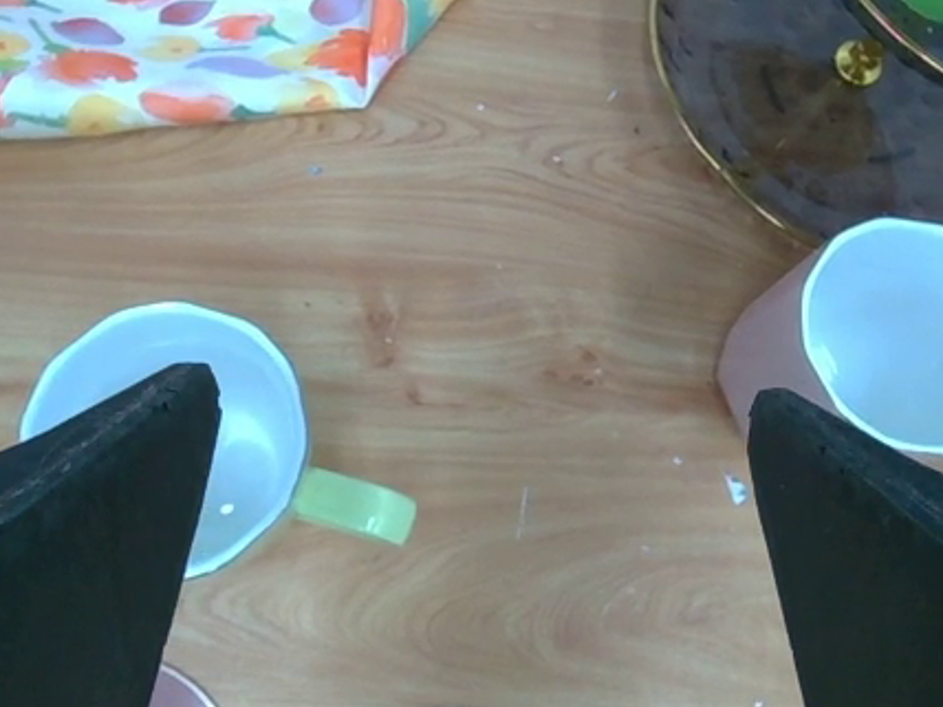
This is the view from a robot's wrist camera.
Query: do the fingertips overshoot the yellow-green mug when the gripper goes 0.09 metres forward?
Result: yes
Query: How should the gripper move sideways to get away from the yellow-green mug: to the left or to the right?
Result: right
